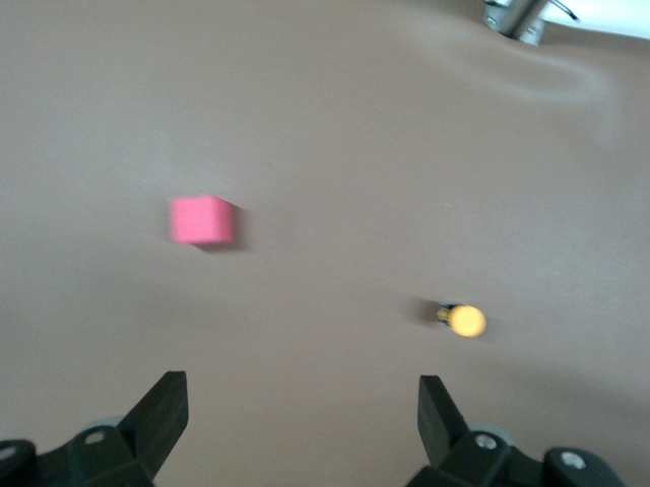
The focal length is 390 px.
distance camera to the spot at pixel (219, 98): 58.3 cm
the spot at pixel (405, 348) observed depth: 55.9 cm
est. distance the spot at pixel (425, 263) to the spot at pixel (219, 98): 38.6 cm
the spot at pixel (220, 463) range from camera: 57.0 cm
